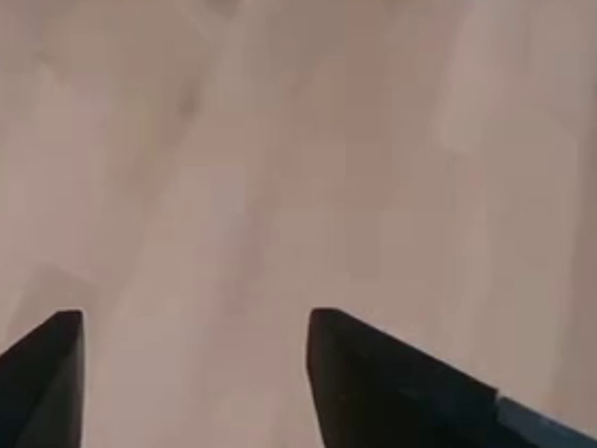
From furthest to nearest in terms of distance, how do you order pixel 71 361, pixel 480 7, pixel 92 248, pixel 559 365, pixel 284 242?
pixel 480 7 > pixel 559 365 > pixel 284 242 > pixel 92 248 > pixel 71 361

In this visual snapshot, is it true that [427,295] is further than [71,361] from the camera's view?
Yes

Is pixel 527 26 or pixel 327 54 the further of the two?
pixel 527 26

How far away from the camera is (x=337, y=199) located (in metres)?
0.410

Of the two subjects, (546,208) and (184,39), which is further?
(546,208)

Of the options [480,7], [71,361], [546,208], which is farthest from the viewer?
[480,7]

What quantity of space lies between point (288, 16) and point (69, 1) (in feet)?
0.454

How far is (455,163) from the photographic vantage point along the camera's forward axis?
1.465ft

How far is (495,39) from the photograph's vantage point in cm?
49.2

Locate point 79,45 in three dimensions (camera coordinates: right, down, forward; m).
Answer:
(-0.128, -0.105, 0.389)

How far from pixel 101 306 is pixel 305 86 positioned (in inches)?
7.30

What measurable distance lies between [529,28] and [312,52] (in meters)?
0.160

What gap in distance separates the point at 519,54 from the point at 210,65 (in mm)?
211

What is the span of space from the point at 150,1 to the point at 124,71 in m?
0.054

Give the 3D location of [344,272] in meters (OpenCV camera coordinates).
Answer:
(0.023, 0.026, 0.396)

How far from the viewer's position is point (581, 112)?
0.493m

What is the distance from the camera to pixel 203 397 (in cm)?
34.5

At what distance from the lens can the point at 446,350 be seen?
1.312ft

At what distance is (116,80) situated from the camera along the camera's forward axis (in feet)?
1.276

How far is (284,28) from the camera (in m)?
0.440

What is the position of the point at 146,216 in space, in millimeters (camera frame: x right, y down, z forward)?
(-83, -4, 367)

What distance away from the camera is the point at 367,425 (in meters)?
0.094

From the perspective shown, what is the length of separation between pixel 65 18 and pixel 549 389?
0.346 m
